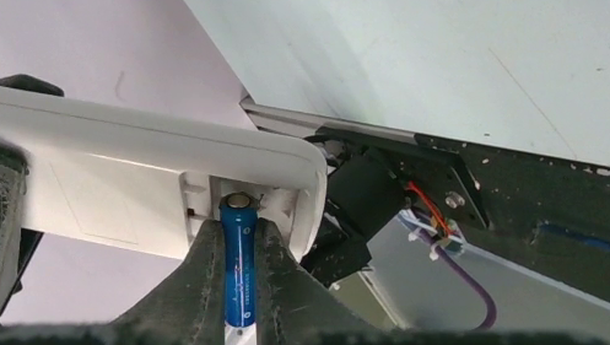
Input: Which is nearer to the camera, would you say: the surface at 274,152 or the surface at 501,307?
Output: The surface at 274,152
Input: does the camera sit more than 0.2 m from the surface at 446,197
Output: Yes
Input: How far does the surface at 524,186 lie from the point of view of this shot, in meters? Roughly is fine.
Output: 0.34 m
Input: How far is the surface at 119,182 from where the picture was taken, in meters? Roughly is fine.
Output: 0.13 m
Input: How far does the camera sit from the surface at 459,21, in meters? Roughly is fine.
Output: 0.28 m
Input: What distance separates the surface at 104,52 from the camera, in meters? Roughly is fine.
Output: 0.63 m
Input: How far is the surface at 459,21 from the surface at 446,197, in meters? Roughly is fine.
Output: 0.16 m
